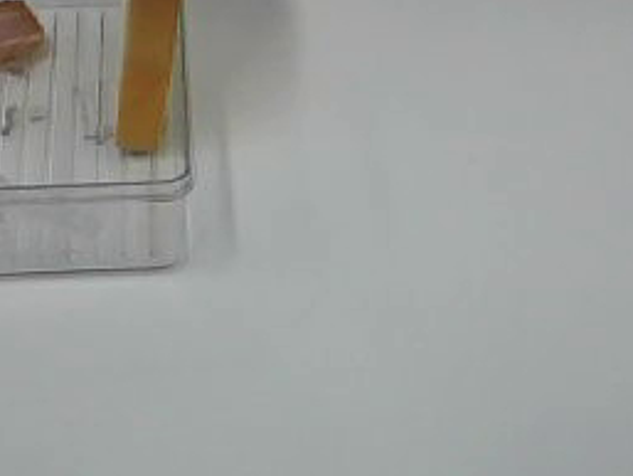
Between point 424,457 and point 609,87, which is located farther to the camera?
point 609,87

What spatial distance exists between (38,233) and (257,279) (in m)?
0.085

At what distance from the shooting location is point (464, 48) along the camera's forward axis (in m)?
0.576

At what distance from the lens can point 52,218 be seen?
17.47 inches

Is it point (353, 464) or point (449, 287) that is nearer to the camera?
point (353, 464)

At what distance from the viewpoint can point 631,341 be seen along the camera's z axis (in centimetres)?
45.9

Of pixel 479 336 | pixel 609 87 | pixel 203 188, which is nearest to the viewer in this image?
pixel 479 336

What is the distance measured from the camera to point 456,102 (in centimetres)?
54.9

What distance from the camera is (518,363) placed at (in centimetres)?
44.9

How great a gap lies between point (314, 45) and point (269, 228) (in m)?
0.118

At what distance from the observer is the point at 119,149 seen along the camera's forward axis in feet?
1.692

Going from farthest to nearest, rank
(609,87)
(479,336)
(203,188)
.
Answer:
(609,87), (203,188), (479,336)

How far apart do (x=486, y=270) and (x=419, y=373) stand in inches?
2.33

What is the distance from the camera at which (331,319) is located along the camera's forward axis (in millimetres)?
459

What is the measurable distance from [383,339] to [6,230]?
144mm

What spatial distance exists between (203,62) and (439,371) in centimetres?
19.7

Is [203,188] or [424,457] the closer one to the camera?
[424,457]

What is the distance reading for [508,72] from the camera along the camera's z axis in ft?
1.852

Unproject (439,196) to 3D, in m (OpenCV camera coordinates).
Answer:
(0.050, -0.017, 0.508)

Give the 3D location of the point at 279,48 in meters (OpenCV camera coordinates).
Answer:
(-0.017, -0.086, 0.570)

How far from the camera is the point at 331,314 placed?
0.461 meters

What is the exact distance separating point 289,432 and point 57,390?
3.30 inches

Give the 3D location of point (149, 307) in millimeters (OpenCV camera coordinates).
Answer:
(-63, 26, 458)
